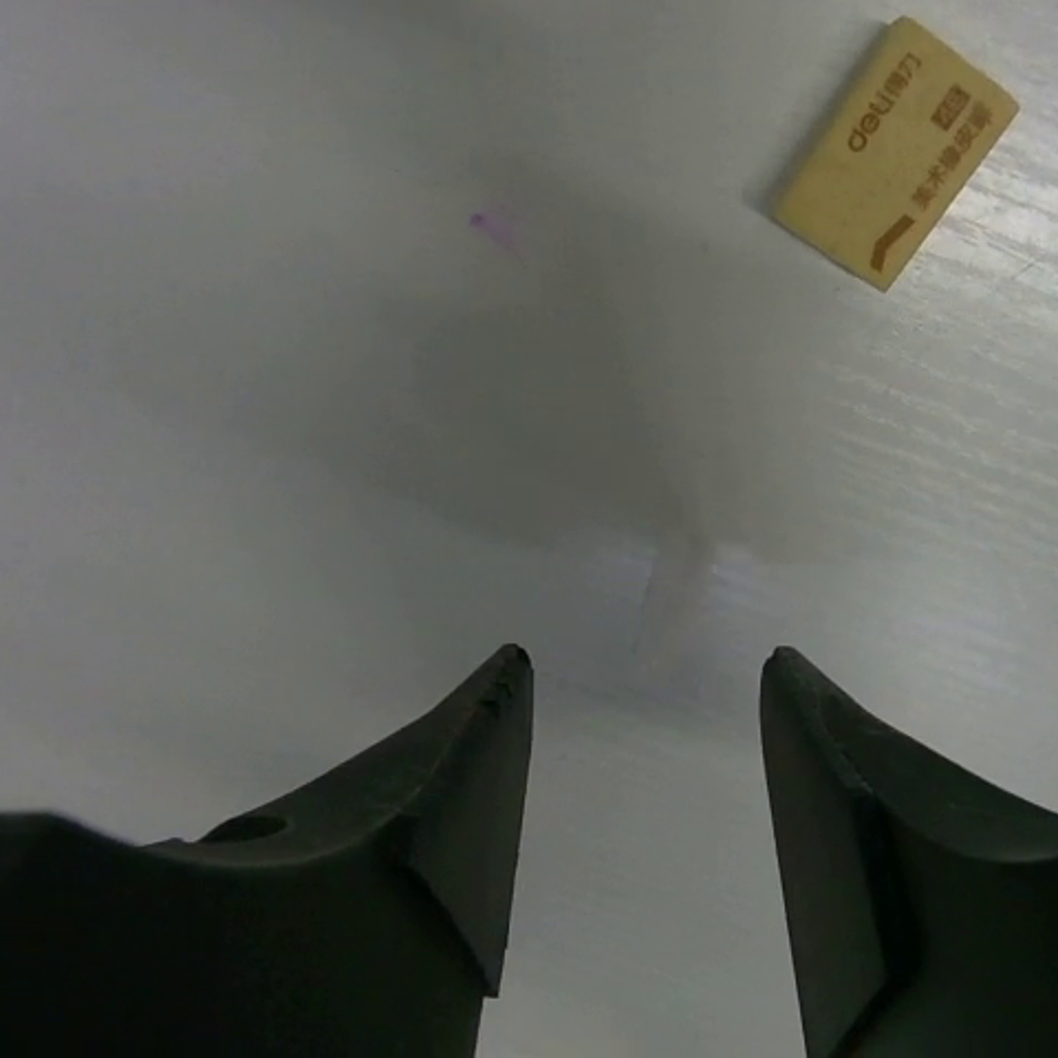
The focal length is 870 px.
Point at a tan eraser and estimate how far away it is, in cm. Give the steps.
Location: (893, 150)
Edge pixels: (831, 111), (952, 199)
Apparent span = sqrt((952 - 831)^2 + (199 - 111)^2) = 150 px
Physical span: about 2.2 cm
Distance = focal length * physical span / apparent span = 870 * 2.2 / 150 = 12.8 cm
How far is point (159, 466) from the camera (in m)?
0.17
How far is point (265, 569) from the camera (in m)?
0.18
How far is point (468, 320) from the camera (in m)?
0.15
